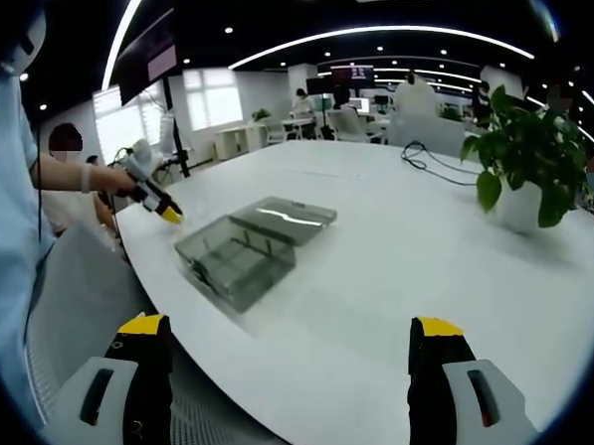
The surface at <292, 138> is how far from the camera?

3635 millimetres

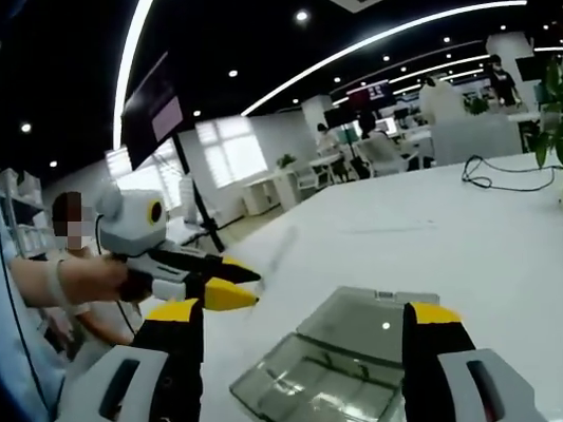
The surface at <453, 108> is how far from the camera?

1496 millimetres

